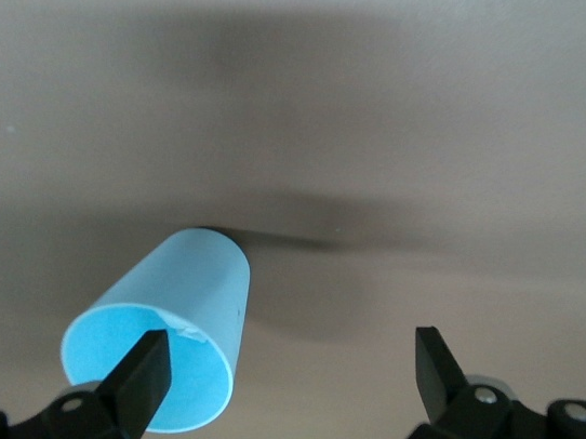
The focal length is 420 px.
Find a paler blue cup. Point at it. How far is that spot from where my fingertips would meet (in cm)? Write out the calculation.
Where the fingertips would meet: at (294, 333), depth ≈ 16.4 cm
Paler blue cup: at (187, 290), depth ≈ 19.0 cm
Forward = object depth - fingertip depth = 19.0 - 16.4 = 2.6 cm
Right of the fingertips ≈ -5.0 cm
Down from the fingertips ≈ -1.0 cm
Straight-line distance = sqrt(forward^2 + right^2 + down^2) = sqrt(2.6^2 + (-5.0)^2 + (-1.0)^2) = 5.7 cm
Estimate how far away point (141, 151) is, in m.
0.23
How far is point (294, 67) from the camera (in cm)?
20.9
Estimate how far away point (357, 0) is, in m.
0.20
